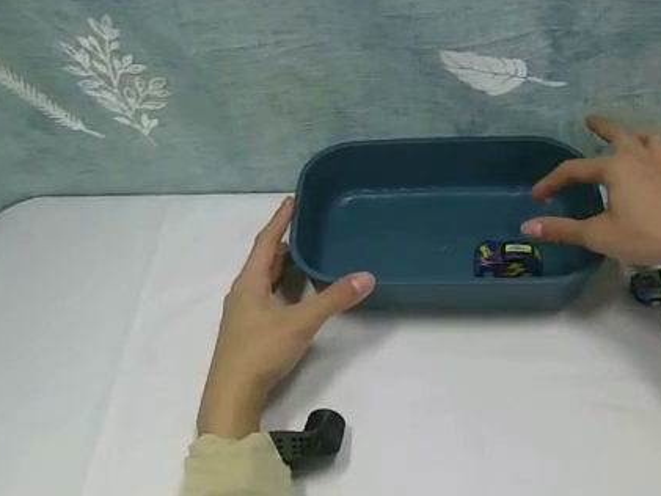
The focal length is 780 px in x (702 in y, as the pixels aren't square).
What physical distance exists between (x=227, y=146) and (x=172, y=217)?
0.10 meters

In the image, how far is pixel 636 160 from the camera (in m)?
0.54

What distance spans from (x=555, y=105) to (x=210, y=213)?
331mm

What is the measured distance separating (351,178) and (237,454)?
0.31 m

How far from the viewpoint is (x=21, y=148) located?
0.71m

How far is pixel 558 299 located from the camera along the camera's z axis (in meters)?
0.62

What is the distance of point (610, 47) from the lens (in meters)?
0.57

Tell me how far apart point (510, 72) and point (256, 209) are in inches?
11.01

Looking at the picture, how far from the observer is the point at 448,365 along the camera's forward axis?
60.2 cm

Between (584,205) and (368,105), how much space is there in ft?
0.67

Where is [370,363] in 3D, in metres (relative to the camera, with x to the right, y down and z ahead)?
(0.031, 0.096, 0.608)

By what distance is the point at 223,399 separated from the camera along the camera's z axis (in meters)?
0.54

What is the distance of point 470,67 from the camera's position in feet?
1.89

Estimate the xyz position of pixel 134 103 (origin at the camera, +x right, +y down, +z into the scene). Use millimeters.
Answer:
(-164, -135, 644)

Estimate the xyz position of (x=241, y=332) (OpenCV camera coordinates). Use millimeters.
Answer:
(-62, 64, 562)

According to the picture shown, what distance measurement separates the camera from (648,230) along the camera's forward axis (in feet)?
1.61

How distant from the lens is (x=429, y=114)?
0.64m
